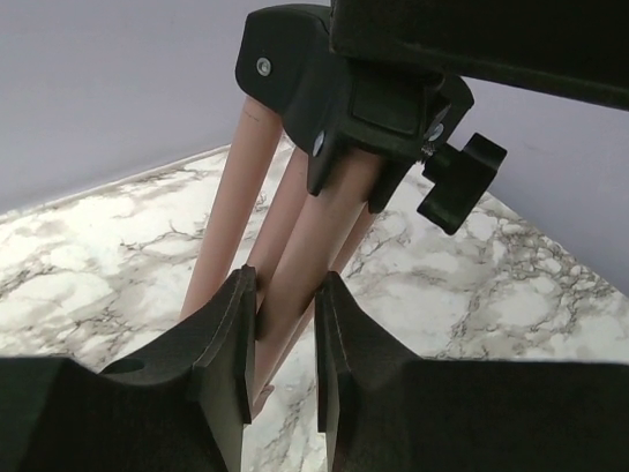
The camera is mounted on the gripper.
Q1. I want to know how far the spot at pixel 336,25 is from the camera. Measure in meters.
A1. 0.090 m

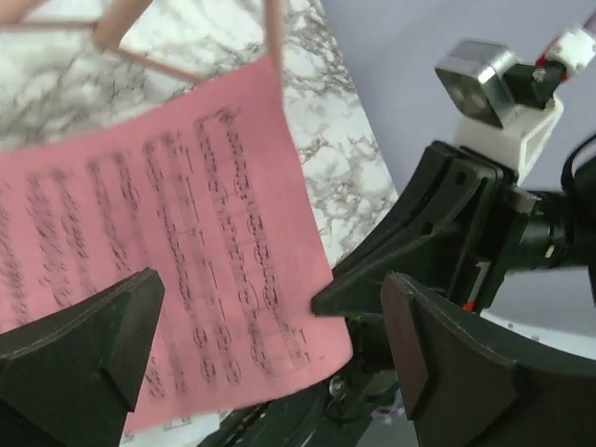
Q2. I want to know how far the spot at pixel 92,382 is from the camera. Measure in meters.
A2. 0.096 m

